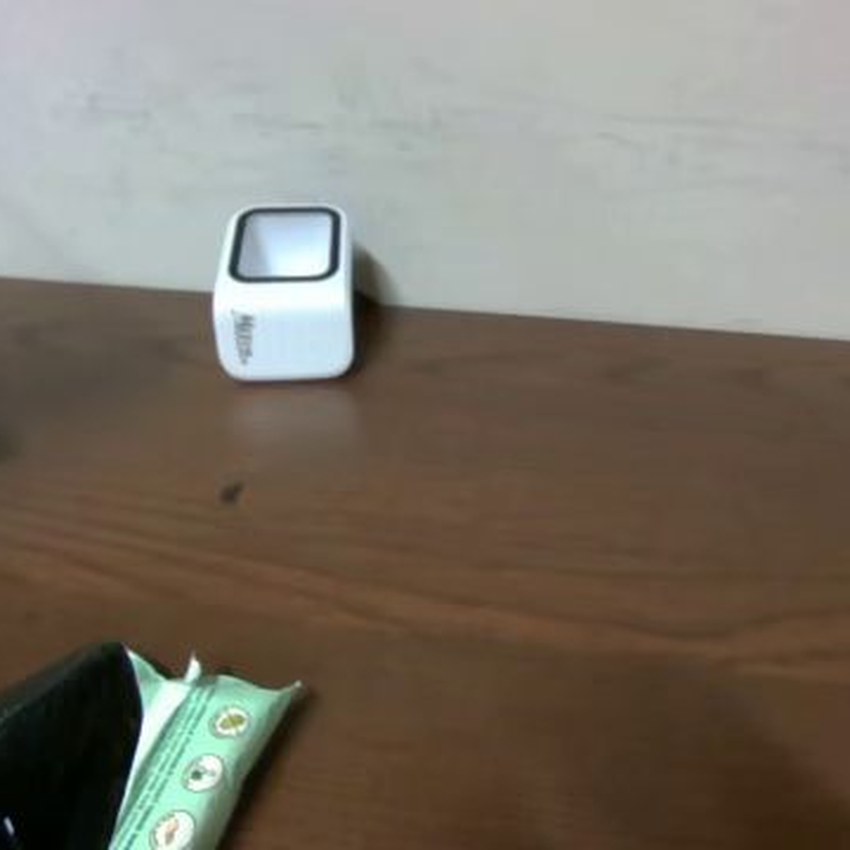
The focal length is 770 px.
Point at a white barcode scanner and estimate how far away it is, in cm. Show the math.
Pixel: (284, 291)
Endpoints: (213, 292), (352, 292)
Apparent size = 352 - 213 = 139 px
Actual size ~ 8.8 cm
Depth = focal length * actual size / apparent size = 770 * 8.8 / 139 = 48.7 cm
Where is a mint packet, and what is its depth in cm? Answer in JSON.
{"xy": [211, 721], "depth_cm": 25.4}
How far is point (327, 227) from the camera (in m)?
0.537
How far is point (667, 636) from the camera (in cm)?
32.7
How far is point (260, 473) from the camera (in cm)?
42.4
